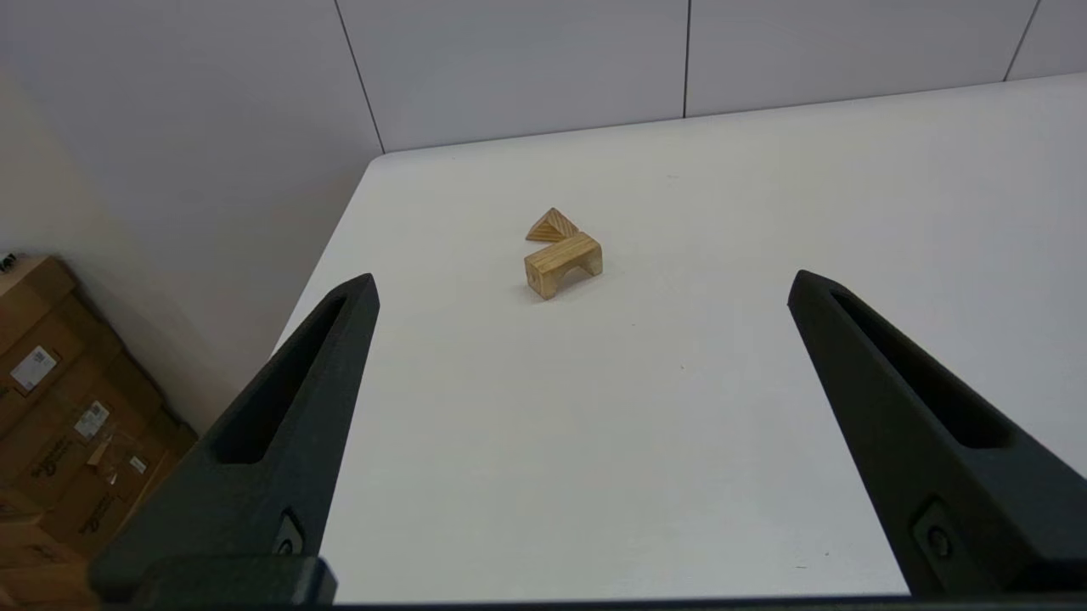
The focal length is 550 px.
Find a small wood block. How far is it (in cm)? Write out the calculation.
Pixel: (571, 253)
Edge pixels: (527, 283), (599, 246)
Span in the image = sqrt((599 - 527)^2 + (283 - 246)^2) = 81 px
Physical span ≈ 6.7 cm
Depth = focal length * physical span / span in the image = 550 * 6.7 / 81 = 45.5 cm
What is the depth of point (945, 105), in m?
0.655
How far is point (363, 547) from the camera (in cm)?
30.9
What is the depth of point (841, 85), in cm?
68.9
